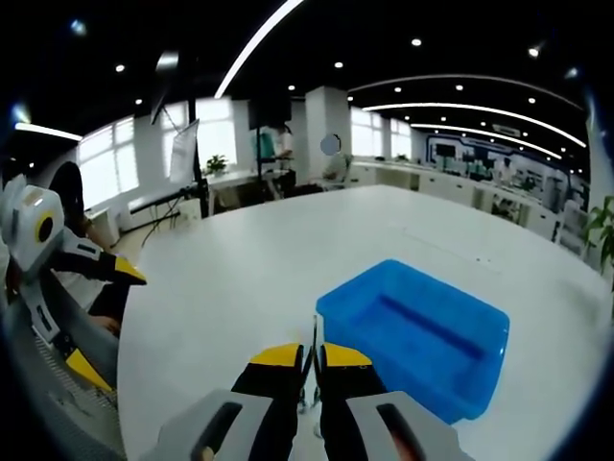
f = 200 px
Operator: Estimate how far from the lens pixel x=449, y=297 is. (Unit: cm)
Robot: Pixel x=449, y=297 appears at a camera distance of 17.1 centimetres.
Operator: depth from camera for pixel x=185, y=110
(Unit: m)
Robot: The distance from the camera to pixel x=185, y=110 is 2.927 metres.
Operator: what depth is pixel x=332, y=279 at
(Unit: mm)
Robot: The camera sees pixel x=332, y=279 at a depth of 292 millimetres.
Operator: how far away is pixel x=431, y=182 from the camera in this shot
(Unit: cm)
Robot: In camera coordinates, pixel x=431, y=182 has a depth of 217.0 centimetres.
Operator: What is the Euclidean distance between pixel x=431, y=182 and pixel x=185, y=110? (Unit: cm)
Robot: The Euclidean distance from pixel x=431, y=182 to pixel x=185, y=110 measures 466.8 centimetres.
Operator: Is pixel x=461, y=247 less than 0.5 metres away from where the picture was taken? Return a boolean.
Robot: true
